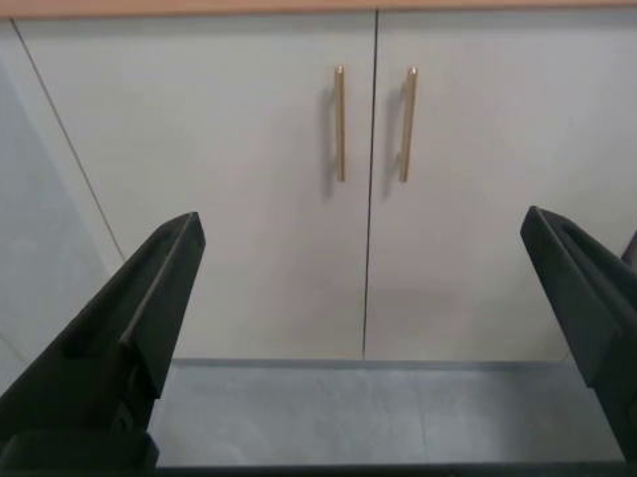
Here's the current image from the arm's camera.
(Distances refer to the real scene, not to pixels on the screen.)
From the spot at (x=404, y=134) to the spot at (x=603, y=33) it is 23cm.
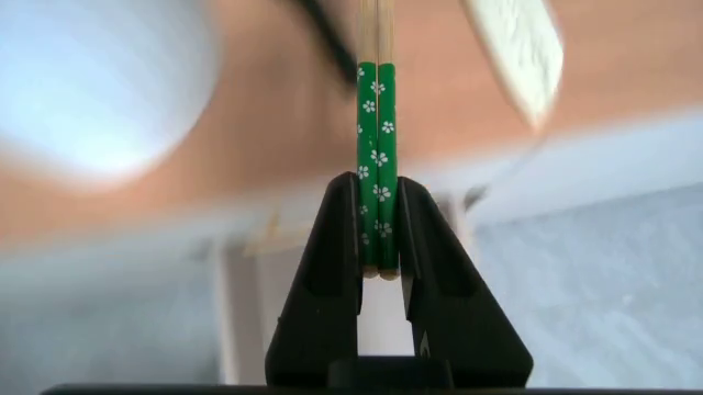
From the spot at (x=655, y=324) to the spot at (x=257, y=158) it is 106cm.
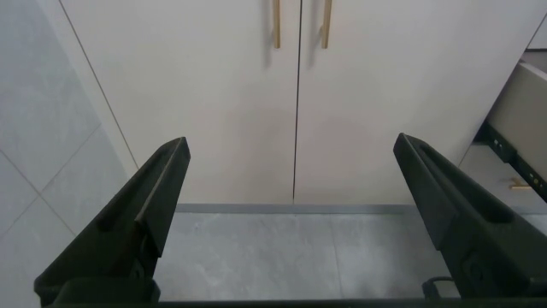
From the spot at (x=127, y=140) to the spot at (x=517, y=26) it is 79cm.
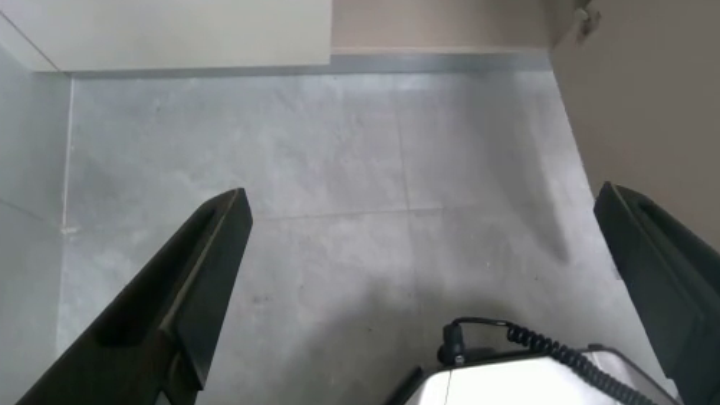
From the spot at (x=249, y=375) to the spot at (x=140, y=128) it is 45cm.
